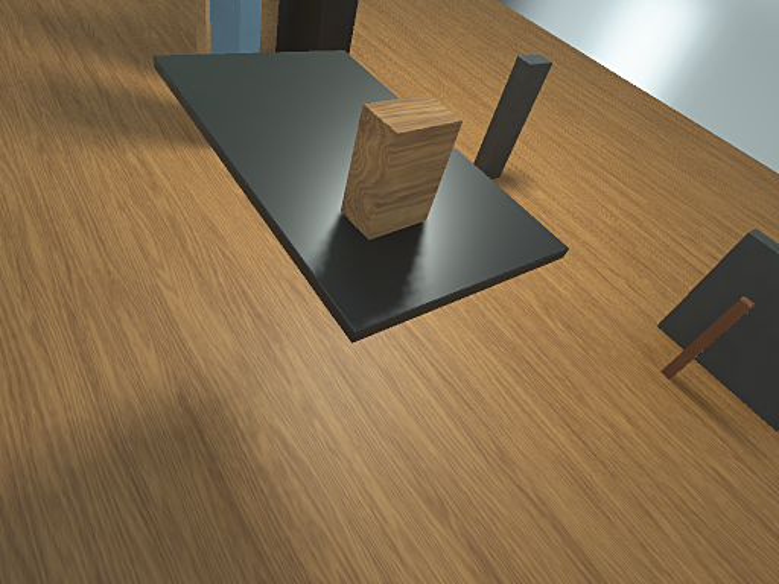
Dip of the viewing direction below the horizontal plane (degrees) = 45
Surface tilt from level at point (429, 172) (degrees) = 90
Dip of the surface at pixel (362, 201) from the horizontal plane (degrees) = 90
